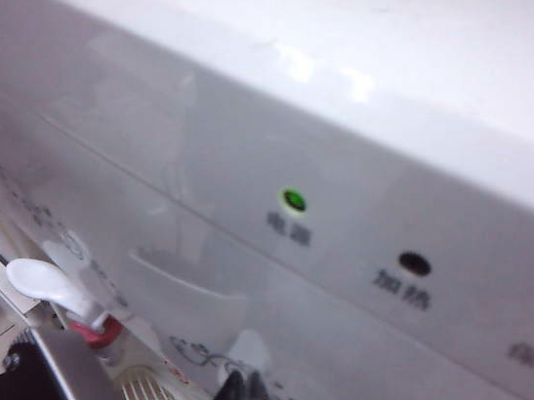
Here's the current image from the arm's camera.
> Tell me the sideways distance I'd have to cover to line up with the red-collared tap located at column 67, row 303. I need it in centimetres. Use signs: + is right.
-10.1
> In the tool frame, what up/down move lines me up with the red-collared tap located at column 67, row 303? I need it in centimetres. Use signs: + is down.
8.1
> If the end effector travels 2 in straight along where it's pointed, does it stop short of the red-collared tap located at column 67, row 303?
yep
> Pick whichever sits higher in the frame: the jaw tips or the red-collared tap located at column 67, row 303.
the red-collared tap located at column 67, row 303
